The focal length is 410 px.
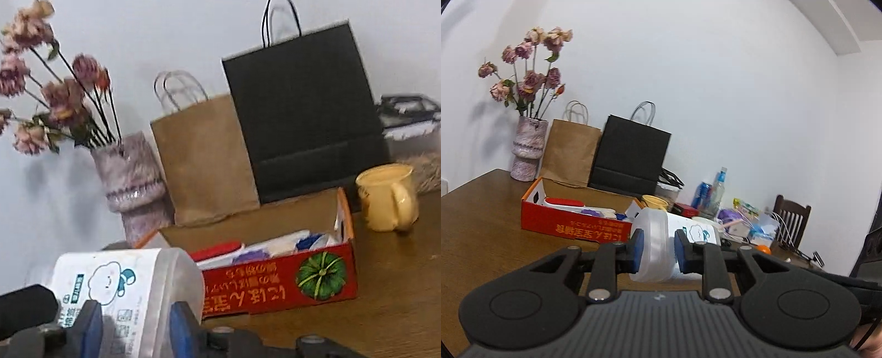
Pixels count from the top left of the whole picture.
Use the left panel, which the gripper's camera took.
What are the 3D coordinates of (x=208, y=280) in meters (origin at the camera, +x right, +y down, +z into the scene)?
(-0.012, 0.118, 0.474)

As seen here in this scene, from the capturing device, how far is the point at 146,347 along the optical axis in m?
0.13

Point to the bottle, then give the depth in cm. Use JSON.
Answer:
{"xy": [128, 301], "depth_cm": 14.3}

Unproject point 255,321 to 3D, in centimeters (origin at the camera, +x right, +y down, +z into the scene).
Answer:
(4.4, 16.3, 46.0)

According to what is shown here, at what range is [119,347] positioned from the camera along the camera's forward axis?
0.13 meters

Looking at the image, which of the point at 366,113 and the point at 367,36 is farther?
the point at 367,36

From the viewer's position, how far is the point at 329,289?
17.63 inches

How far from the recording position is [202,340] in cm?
10.1

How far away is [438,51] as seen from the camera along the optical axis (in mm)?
719

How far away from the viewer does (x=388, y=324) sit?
37.5cm

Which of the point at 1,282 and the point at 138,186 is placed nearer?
the point at 138,186

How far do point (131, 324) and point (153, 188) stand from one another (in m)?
0.75

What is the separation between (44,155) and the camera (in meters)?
1.05

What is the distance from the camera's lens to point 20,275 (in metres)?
1.21

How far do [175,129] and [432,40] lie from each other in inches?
22.61

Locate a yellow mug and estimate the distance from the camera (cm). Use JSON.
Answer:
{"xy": [387, 198], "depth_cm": 58.4}

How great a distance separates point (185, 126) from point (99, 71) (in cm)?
21.7

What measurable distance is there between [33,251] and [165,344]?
1.17 meters

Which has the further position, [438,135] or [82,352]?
[438,135]
